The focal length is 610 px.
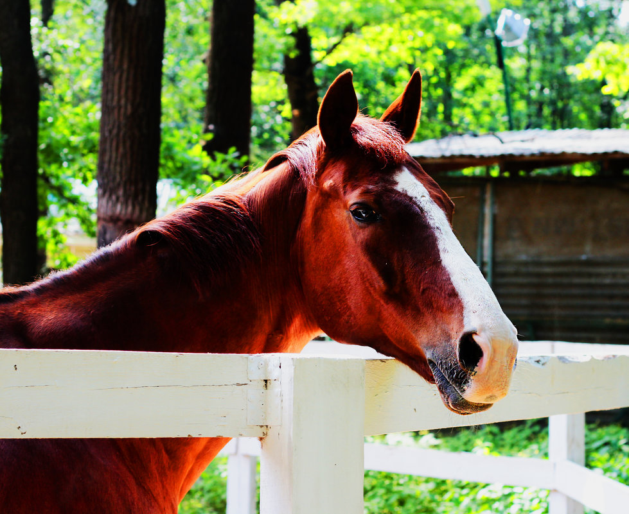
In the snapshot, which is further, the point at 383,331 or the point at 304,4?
the point at 304,4

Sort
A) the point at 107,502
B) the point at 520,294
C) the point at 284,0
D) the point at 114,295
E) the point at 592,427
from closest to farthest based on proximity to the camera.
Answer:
the point at 107,502, the point at 114,295, the point at 592,427, the point at 520,294, the point at 284,0

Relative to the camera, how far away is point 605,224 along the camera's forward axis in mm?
8984

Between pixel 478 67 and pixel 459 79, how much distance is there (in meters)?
0.72

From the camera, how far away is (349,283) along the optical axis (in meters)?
1.82

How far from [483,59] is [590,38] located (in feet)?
14.4

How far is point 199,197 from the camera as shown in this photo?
209 centimetres

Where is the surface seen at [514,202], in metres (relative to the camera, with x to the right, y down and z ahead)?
(3.04, -0.83, 9.18)

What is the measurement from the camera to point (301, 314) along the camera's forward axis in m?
2.02

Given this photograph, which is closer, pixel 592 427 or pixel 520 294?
pixel 592 427

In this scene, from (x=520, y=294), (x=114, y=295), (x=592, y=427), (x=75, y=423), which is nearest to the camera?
(x=75, y=423)

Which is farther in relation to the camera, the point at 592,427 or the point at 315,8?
the point at 315,8

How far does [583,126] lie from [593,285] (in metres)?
14.9

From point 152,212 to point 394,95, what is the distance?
1470 cm

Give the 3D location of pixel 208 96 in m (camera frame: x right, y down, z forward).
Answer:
(-1.29, -1.96, 7.40)

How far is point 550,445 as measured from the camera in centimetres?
282

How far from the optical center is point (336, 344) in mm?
3344

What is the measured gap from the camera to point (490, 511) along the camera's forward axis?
4332mm

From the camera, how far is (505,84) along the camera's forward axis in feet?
38.8

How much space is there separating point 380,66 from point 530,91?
318 inches

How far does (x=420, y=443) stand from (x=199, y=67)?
400 inches

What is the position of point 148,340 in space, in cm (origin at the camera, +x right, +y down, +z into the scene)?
(-48, 24, 176)

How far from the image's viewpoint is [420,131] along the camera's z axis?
64.1 ft
